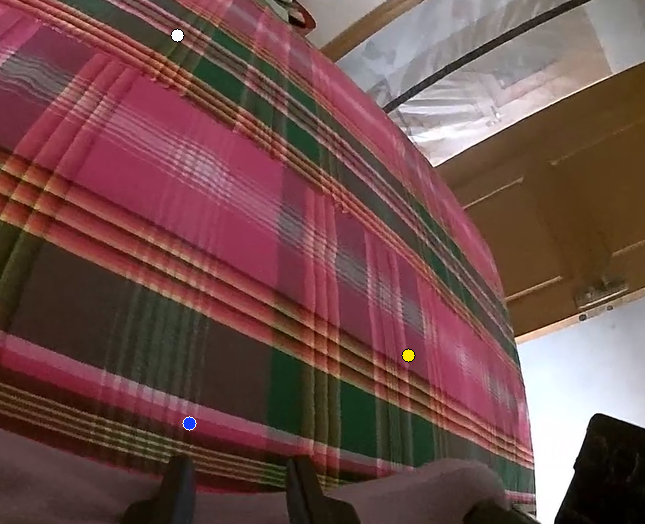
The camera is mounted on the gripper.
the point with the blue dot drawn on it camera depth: 131 mm
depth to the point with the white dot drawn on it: 252 mm
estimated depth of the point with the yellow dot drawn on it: 284 mm
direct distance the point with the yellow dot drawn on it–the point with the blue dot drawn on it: 187 mm
